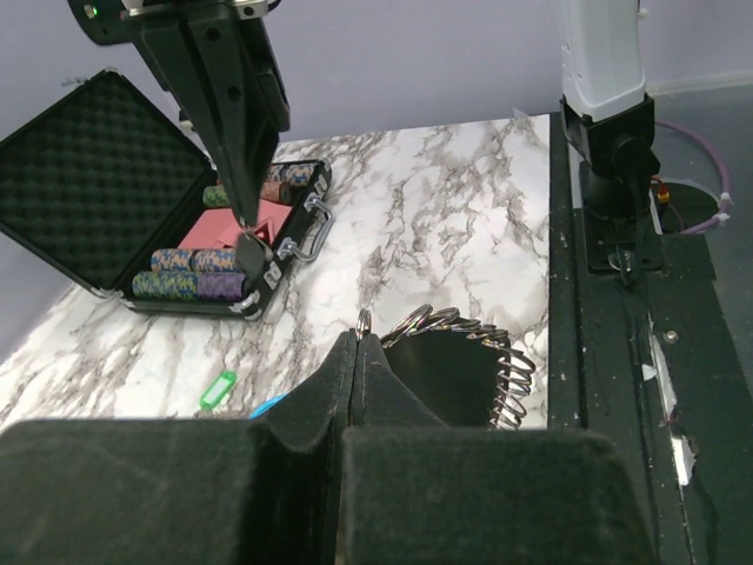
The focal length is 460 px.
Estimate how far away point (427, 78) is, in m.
0.77
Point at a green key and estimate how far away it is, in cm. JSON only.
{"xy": [224, 383], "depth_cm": 50.3}
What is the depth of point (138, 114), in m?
0.69
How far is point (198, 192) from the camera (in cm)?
74.3
